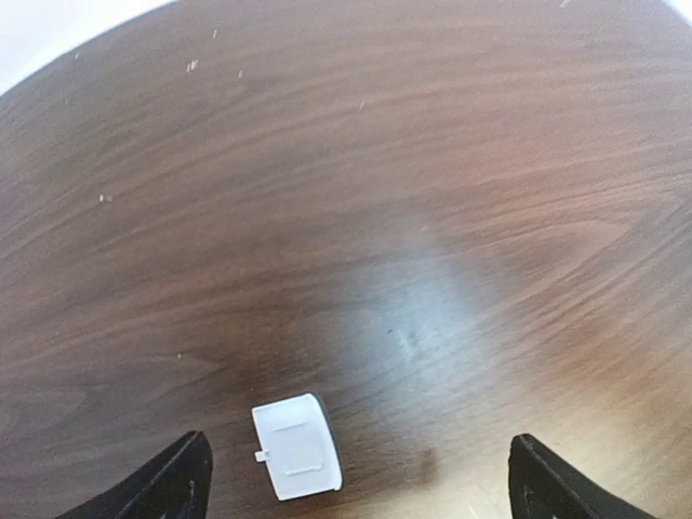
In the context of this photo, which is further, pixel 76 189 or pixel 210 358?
pixel 76 189

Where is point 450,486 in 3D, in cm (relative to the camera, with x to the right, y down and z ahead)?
(4.7, 10.6, 15.4)

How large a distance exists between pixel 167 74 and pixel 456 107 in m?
0.250

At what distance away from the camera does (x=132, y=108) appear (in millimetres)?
251

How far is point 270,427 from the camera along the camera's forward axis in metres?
0.165

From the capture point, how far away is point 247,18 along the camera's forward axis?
287 mm

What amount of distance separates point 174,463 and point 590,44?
44.4cm

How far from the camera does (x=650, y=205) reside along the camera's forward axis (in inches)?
8.03

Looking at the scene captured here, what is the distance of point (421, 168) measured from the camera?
21.6cm

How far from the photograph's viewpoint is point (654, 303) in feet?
0.589

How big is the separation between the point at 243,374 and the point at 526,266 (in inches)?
6.49

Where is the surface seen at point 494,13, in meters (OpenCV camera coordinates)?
(0.139, -0.255, 0.283)

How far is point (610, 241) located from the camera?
0.641ft

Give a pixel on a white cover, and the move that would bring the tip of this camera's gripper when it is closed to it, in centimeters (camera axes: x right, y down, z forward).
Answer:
(296, 448), offset (-2.9, 3.3, 6.7)

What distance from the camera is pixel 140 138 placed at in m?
0.237

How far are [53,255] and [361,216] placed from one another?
0.228 m

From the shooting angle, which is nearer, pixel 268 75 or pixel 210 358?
pixel 210 358

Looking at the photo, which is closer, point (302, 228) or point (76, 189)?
point (302, 228)
